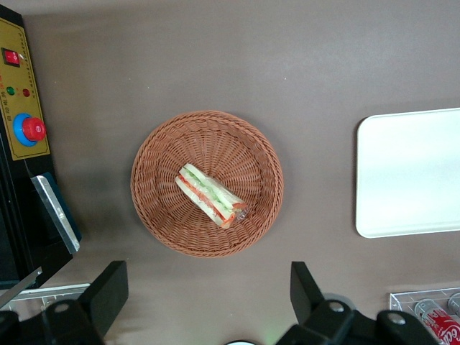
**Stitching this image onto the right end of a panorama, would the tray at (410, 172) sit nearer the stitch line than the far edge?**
no

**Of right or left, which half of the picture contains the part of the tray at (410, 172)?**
right

